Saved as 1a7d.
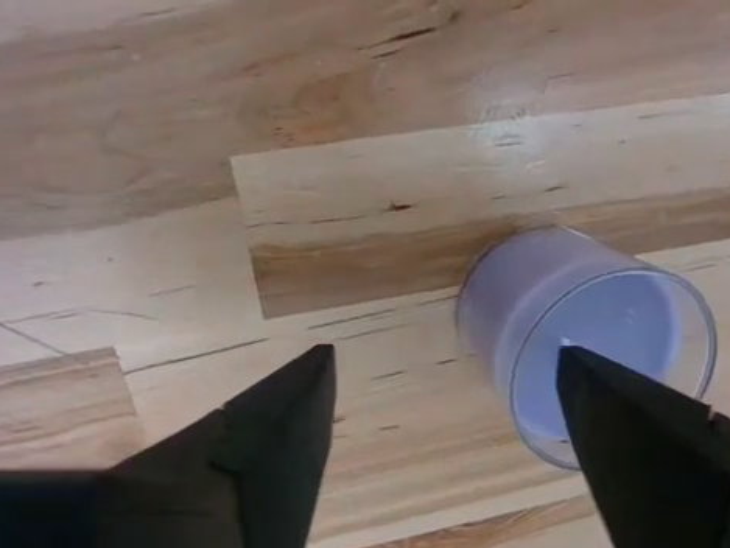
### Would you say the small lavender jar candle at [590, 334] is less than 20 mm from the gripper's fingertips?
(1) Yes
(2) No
(2) No

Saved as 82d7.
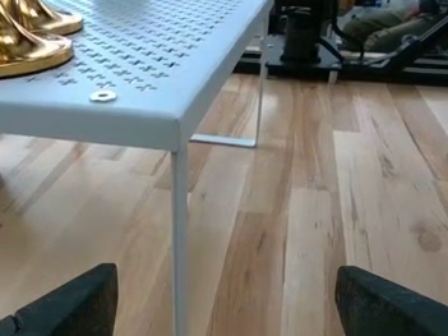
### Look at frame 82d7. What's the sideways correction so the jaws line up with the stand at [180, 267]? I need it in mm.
left by 18 mm

